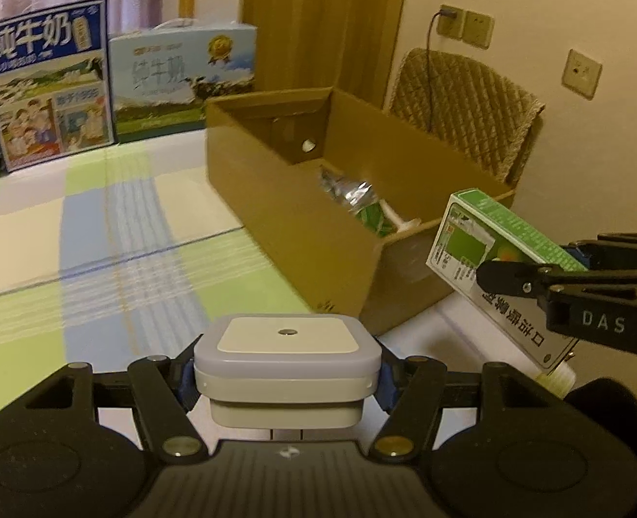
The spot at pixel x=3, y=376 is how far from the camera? I'd estimate 225 mm.
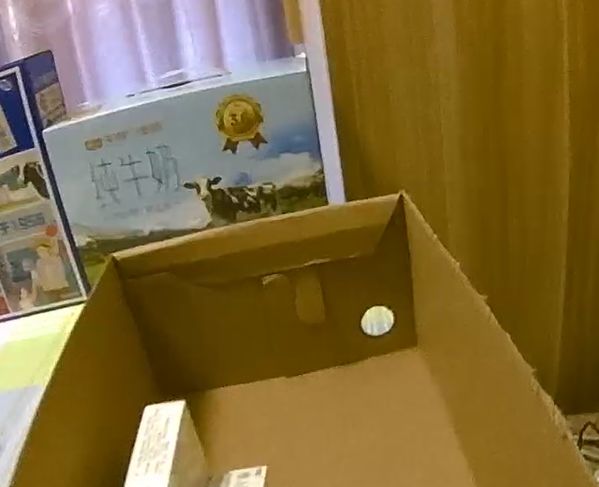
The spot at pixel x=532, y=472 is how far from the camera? I'd estimate 229 mm.
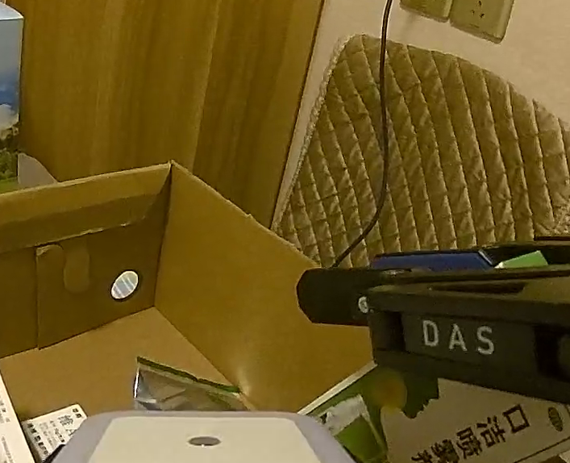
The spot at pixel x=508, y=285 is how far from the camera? I'd estimate 125 mm.
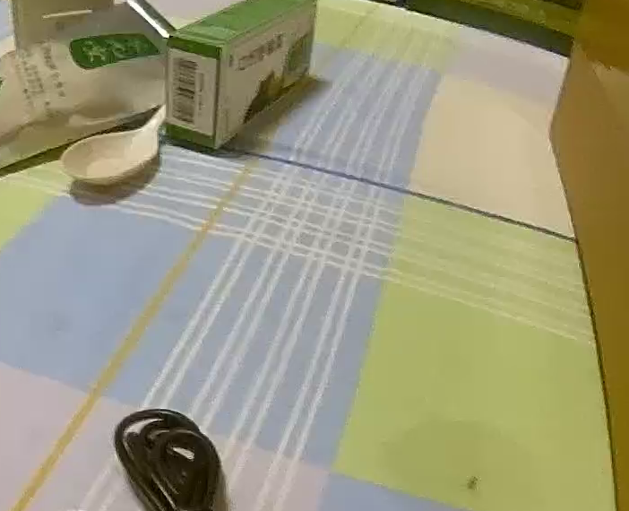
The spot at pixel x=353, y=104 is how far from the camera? I'd estimate 392 mm.
